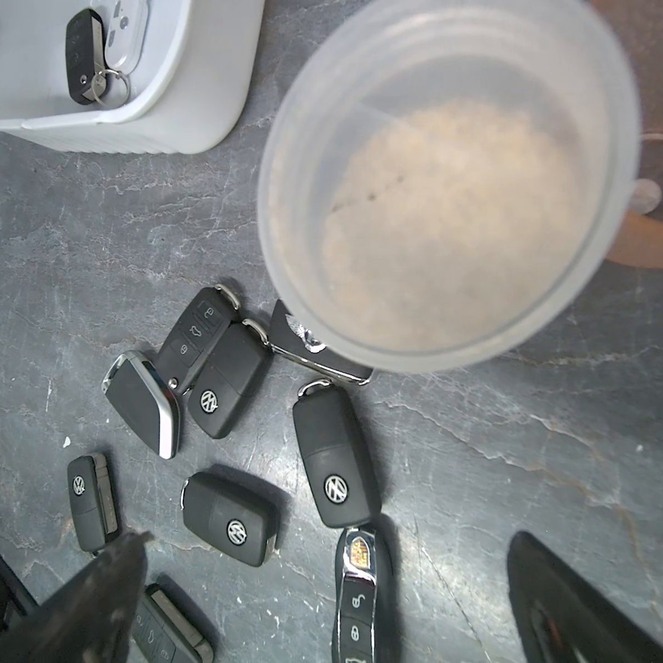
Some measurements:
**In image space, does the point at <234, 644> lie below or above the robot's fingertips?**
below

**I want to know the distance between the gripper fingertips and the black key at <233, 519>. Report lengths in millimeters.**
136 mm

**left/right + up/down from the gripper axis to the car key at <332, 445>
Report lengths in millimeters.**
right 2 mm, down 43 mm

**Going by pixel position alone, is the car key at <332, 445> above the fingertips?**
yes

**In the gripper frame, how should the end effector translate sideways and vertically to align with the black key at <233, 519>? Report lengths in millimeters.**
left 54 mm, down 95 mm

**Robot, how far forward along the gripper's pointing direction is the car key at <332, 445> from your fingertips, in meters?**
0.08 m

